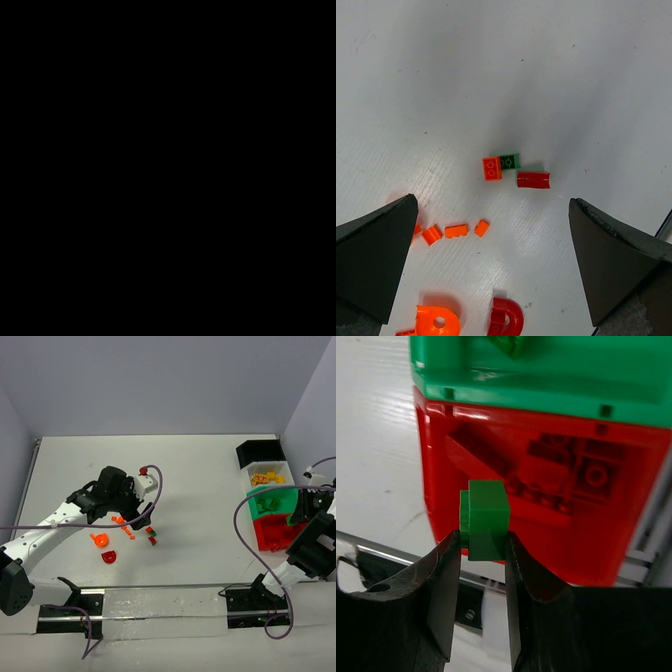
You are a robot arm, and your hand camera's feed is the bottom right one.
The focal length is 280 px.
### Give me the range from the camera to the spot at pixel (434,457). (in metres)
0.229m

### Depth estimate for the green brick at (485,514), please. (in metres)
0.127m

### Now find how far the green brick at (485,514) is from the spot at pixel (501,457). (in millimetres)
131mm

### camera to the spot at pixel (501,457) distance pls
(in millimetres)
250mm

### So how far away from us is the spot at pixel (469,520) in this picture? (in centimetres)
12.8cm

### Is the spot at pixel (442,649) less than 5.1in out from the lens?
yes

